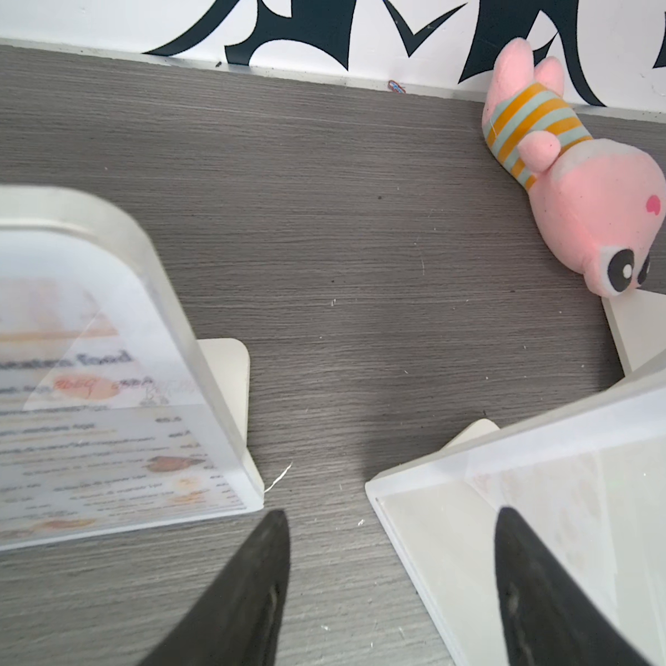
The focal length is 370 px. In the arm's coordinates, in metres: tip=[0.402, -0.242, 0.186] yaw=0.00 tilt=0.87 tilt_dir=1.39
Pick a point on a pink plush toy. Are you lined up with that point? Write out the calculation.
Pink plush toy: pixel (585, 190)
Going straight down, the gripper lands at: (334, 501)
Error right in the image ≈ 0.170 m
Error up in the image ≈ 0.199 m
Image right, in the arm's axes = (cos(yaw), sin(yaw)) = (cos(0.00), sin(0.00)) = (1.000, 0.000)
Image up, in the arm's axes = (-sin(yaw), cos(yaw)) = (0.000, 1.000)
Move = error right × image right + error up × image up = 0.170 × (1.000, 0.000) + 0.199 × (0.000, 1.000) = (0.170, 0.199) m
Target = tip + move = (0.402, -0.242) + (0.170, 0.199) = (0.572, -0.043) m
Length of the move = √(0.170² + 0.199²) = 0.262 m
Lined up (within 0.02 m)? 0.262 ≥ 0.02, so no
